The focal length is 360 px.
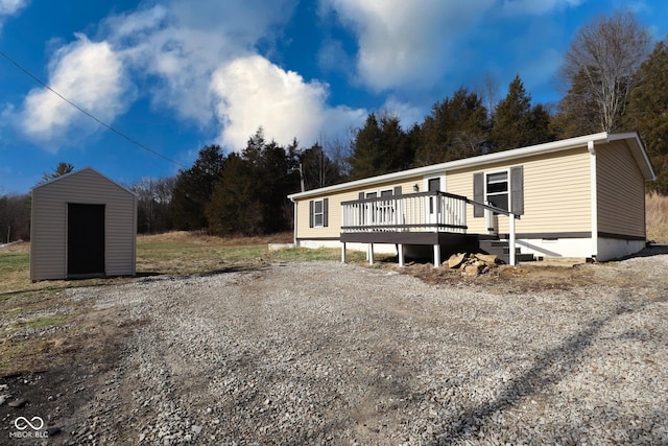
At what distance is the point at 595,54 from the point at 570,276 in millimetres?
20935

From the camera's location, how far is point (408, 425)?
2.21 meters

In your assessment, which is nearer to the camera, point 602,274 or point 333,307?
point 333,307

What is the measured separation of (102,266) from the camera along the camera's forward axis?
9.10 m

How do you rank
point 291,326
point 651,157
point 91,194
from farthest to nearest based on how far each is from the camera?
point 651,157 → point 91,194 → point 291,326

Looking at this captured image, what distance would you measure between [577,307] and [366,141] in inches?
953

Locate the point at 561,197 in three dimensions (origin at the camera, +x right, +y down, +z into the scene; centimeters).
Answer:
(559, -62, 881)

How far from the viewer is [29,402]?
2600 millimetres

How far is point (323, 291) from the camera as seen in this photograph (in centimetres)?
634

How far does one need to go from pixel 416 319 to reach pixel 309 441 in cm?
267

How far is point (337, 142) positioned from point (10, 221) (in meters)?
36.4

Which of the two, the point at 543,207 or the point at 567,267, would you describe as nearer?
the point at 567,267

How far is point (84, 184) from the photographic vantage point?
8.84 meters

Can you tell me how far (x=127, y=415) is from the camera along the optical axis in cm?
240

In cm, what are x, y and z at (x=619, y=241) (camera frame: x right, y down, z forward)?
(778, 51, 975)

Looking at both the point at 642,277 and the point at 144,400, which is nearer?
the point at 144,400

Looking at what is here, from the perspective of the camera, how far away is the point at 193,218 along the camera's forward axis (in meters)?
34.5

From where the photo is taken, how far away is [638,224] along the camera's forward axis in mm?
11906

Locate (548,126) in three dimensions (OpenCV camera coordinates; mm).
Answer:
(13345, -5974, 22250)

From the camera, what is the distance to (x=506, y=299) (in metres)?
5.34

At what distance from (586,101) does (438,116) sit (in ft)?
31.7

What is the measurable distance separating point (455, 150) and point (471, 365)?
2276cm

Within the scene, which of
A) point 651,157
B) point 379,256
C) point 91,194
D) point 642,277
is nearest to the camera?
point 642,277
